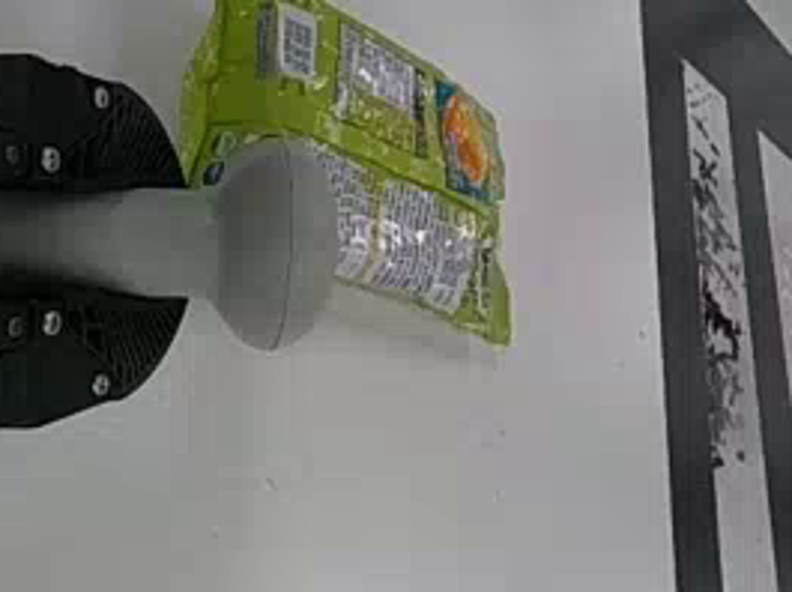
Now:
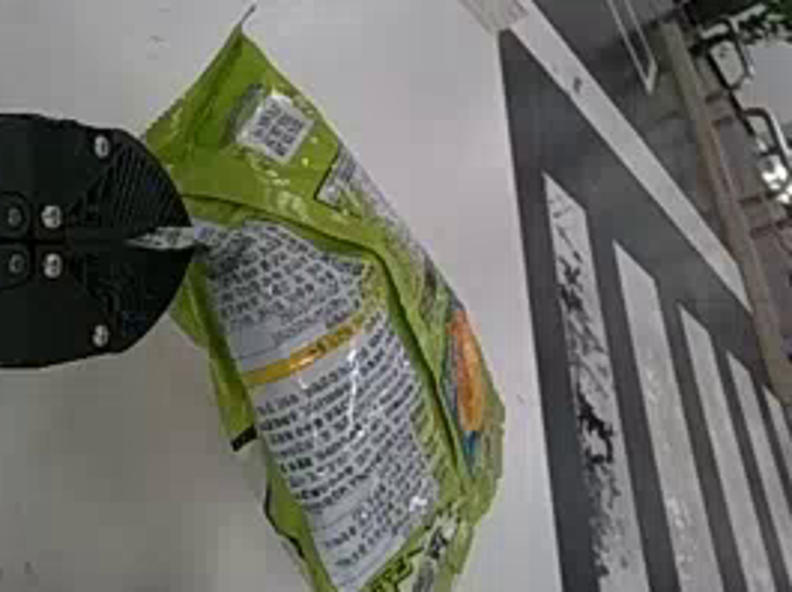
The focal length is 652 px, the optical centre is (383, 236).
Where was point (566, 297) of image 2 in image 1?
[699, 193]
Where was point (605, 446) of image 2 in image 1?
[730, 345]
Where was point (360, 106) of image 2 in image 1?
[494, 68]
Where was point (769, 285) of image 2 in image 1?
out of view
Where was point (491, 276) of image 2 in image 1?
[616, 221]
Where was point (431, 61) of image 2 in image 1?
[564, 2]
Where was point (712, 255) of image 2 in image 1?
out of view
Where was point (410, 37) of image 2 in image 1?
out of view
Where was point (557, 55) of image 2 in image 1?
out of view
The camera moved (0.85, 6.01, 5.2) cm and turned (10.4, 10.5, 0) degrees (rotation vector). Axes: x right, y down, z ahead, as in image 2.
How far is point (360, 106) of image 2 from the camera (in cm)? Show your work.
Match in image 1: (494, 68)
Lens distortion: small
With the camera's turn undone = (494, 68) rotated by (-10.4, -10.5, 0) degrees = (372, 192)
Parallax in y = 192 - 106 = 86 px
Pixels from centre = 192 - 236 = -44 px
Depth = (focal length * move down - pixels from centre * move ahead) / parallax = (652 * 6.01 - (-44) * 5.2) / 86 = (3918.52 - (-228.8)) / 86 = 4147.32 / 86 = 48.2 cm
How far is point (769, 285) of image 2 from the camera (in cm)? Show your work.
Match in image 1: out of view, so can't triangulate
Depth: about 632.3 cm
